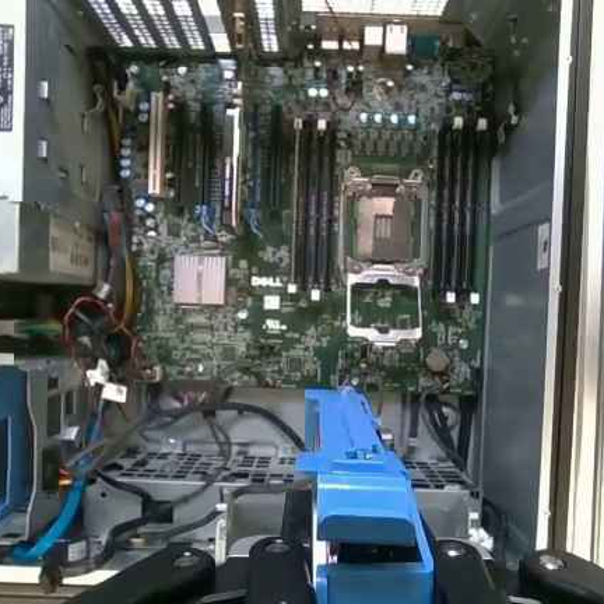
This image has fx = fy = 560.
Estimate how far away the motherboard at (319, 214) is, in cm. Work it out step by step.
Actual size ~ 31.1 cm
Opposite edges: (132, 208), (486, 221)
Apparent size = sqrt((486 - 132)**2 + (221 - 208)**2) = 354 px
Distance = focal length * actual size / apparent size = 560 * 31.1 / 354 = 49.2 cm
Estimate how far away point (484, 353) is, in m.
0.494
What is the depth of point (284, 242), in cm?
48.9
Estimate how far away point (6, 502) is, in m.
0.396
